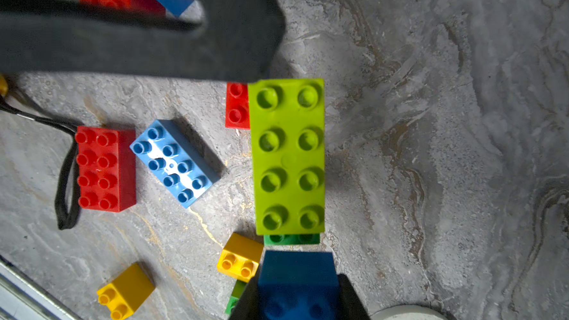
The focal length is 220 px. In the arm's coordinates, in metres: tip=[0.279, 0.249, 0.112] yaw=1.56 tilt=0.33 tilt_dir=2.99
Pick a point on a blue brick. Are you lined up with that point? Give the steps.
Blue brick: at (297, 289)
Spot straight below the gripper: (299, 290)
Gap right in the image ≈ -0.002 m
Gap up in the image ≈ 0.009 m
Image right, in the arm's axes = (cos(yaw), sin(yaw)) = (cos(1.56), sin(1.56)) = (0.011, 1.000)
Image up, in the arm's axes = (-sin(yaw), cos(yaw)) = (-1.000, 0.011)
Move = gap right × image right + gap up × image up = -0.002 × (0.011, 1.000) + 0.009 × (-1.000, 0.011) = (-0.009, -0.002) m
Target = tip + move = (0.279, 0.249) + (-0.009, -0.002) = (0.270, 0.247) m
Length of the move = √((-0.009)² + (-0.002)²) = 0.009 m
Lined up (within 0.02 m)? 0.009 < 0.02, so yes
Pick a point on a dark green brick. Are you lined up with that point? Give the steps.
Dark green brick: at (291, 239)
Spot straight below the gripper: (299, 290)
Gap right in the image ≈ -0.004 m
Gap up in the image ≈ 0.014 m
Image right, in the arm's axes = (cos(yaw), sin(yaw)) = (cos(1.56), sin(1.56)) = (0.011, 1.000)
Image up, in the arm's axes = (-sin(yaw), cos(yaw)) = (-1.000, 0.011)
Move = gap right × image right + gap up × image up = -0.004 × (0.011, 1.000) + 0.014 × (-1.000, 0.011) = (-0.014, -0.004) m
Target = tip + move = (0.279, 0.249) + (-0.014, -0.004) = (0.265, 0.245) m
Length of the move = √((-0.014)² + (-0.004)²) = 0.015 m
Lined up (within 0.02 m)? 0.015 < 0.02, so yes
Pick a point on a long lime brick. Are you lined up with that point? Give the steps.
Long lime brick: at (287, 155)
Spot straight below the gripper: (299, 290)
Gap right in the image ≈ -0.006 m
Gap up in the image ≈ 0.055 m
Image right, in the arm's axes = (cos(yaw), sin(yaw)) = (cos(1.56), sin(1.56)) = (0.011, 1.000)
Image up, in the arm's axes = (-sin(yaw), cos(yaw)) = (-1.000, 0.011)
Move = gap right × image right + gap up × image up = -0.006 × (0.011, 1.000) + 0.055 × (-1.000, 0.011) = (-0.055, -0.005) m
Target = tip + move = (0.279, 0.249) + (-0.055, -0.005) = (0.224, 0.244) m
Length of the move = √((-0.055)² + (-0.005)²) = 0.055 m
Lined up (within 0.02 m)? 0.055 ≥ 0.02, so no
